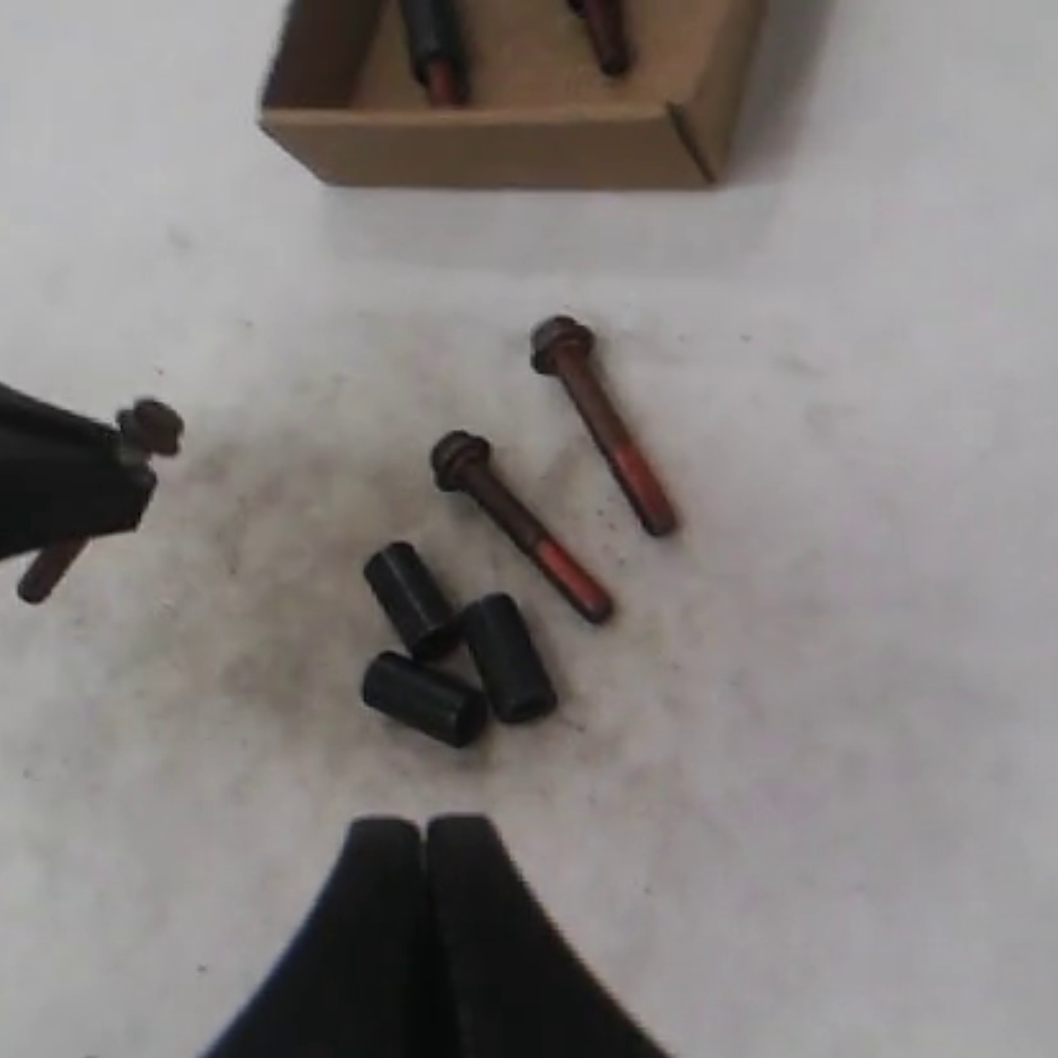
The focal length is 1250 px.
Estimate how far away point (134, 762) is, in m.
0.421
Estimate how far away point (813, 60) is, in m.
0.382
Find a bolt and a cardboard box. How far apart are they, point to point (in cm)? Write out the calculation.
Bolt: at (564, 347), depth ~ 37.8 cm
Cardboard box: at (549, 121), depth ~ 36.8 cm
Offset in the image plane ~ 6.4 cm
Depth offset = 37.8 - 36.8 = 1.0 cm
Distance = sqrt(offset in the image plane**2 + depth offset**2) = sqrt(6.4**2 + 1.0**2) = 6.5 cm
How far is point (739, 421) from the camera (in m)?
0.357
